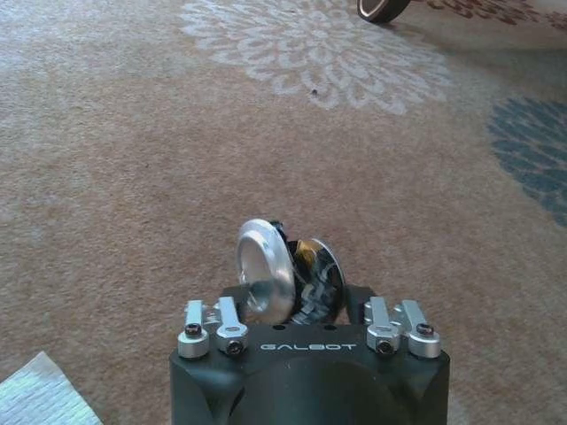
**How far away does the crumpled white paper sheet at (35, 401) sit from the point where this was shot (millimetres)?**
175 mm

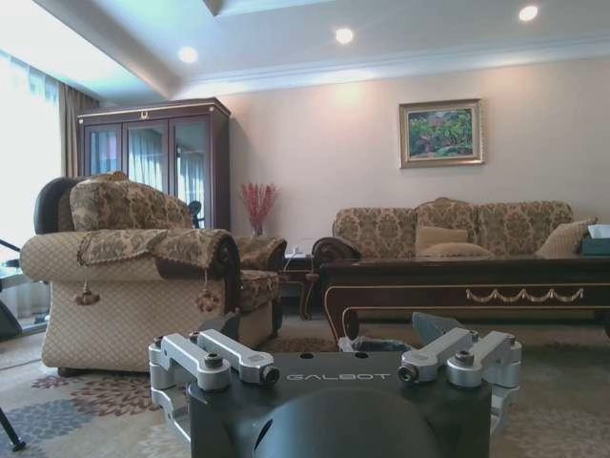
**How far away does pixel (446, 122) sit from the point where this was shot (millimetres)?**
3699 mm

